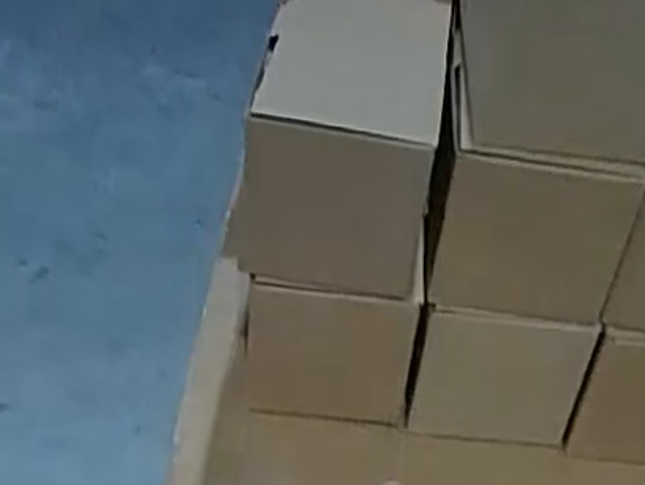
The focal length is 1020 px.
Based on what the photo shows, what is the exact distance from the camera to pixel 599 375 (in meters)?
0.56

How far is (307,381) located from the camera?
0.58 m

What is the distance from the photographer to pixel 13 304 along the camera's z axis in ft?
5.93

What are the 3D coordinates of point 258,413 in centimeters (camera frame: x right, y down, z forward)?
(-3.7, 9.8, 58.3)

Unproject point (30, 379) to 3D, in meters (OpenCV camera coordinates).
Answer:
(-0.466, 0.220, 1.643)

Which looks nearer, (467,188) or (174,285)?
(467,188)

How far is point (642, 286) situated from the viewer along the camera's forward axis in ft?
1.70

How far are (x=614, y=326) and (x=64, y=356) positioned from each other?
1323mm

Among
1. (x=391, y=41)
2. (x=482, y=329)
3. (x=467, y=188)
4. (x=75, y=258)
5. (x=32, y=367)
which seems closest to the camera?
(x=467, y=188)

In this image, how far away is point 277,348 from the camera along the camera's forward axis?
0.57 meters

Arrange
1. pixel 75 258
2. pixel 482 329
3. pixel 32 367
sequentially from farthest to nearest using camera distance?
pixel 75 258, pixel 32 367, pixel 482 329

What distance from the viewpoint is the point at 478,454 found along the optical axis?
58.2 cm

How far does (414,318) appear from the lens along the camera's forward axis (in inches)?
21.28

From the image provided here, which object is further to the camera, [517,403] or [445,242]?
[517,403]

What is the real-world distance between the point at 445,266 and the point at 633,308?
4.02 inches

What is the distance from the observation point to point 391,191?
1.651ft

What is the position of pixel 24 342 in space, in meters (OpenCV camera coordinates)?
(-0.501, 0.168, 1.733)

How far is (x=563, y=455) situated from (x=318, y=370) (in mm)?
153

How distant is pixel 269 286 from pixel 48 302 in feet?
4.39

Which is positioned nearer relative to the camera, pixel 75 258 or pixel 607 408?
pixel 607 408

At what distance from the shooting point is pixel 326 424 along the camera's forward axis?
0.58m

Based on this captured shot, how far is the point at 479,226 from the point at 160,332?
133.9 centimetres

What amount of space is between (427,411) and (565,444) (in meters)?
0.08
